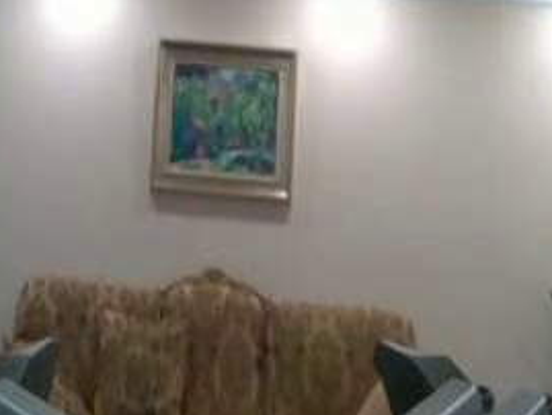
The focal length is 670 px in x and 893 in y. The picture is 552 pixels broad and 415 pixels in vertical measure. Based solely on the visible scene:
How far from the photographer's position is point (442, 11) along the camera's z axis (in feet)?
12.616

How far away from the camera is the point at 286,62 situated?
370.6cm

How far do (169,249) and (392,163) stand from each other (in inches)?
50.46

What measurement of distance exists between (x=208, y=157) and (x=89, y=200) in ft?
2.239

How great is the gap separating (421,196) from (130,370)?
5.705 feet

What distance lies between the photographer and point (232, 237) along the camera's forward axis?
11.957ft

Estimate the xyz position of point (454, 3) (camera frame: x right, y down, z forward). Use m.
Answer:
(0.991, -0.873, 3.854)

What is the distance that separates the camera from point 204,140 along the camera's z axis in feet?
11.975

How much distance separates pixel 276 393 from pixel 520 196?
5.265ft

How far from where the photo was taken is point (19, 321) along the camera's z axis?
3.135 m

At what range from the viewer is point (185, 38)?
367.5cm

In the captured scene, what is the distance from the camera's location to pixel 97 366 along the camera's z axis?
3.102m

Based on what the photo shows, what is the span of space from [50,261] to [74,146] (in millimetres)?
493

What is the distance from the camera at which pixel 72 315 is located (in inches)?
126.36

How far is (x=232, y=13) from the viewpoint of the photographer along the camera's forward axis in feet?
12.187

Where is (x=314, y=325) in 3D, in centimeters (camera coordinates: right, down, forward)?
(17.6, 43.2, 337.7)

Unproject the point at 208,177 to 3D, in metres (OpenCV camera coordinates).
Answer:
(-0.387, -0.127, 3.647)

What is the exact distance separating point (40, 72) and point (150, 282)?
108.4 cm
